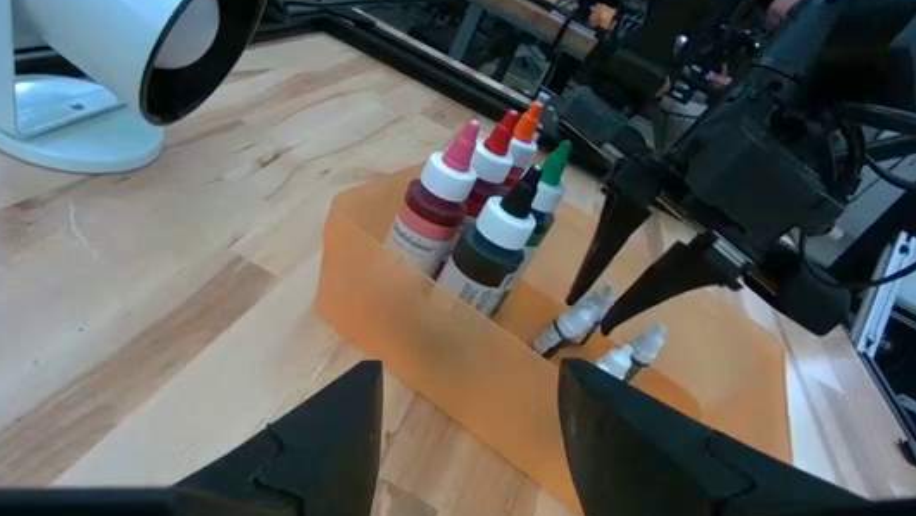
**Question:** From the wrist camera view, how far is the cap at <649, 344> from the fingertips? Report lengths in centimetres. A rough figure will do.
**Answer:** It measures 29 centimeters.

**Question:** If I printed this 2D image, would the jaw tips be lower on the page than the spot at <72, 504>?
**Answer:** No.

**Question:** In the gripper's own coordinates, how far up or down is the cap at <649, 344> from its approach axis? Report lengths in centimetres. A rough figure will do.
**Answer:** It's 10 centimeters down in the gripper's frame.

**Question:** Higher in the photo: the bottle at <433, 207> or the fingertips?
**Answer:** The bottle at <433, 207> is higher in the photo.

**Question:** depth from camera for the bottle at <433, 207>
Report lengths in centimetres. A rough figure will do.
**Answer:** Close to 31 centimeters.

